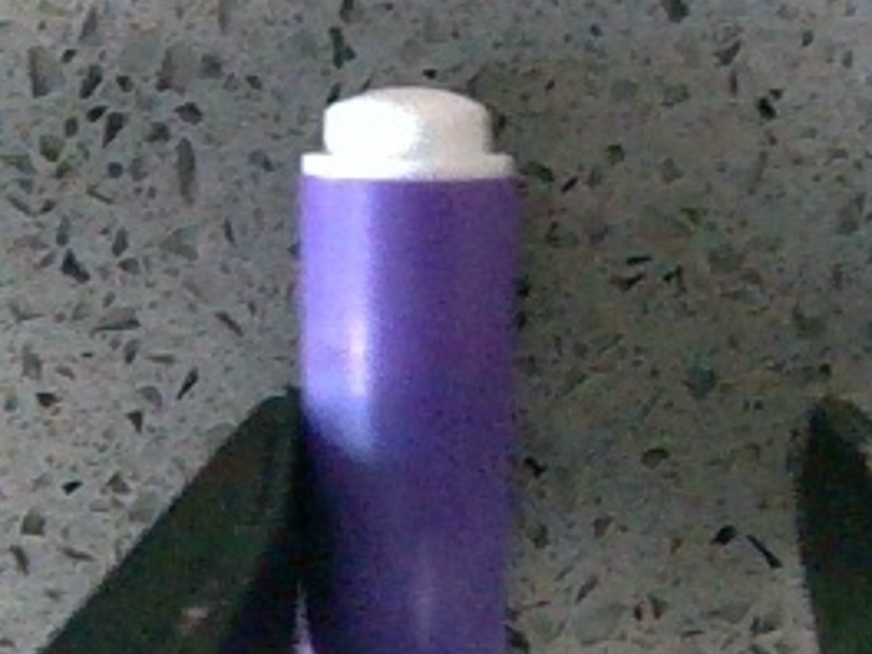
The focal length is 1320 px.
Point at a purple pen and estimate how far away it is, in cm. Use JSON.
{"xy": [407, 189], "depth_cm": 8.8}
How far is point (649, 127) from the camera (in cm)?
10.2
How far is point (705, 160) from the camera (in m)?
0.102
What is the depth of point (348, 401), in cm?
9.1
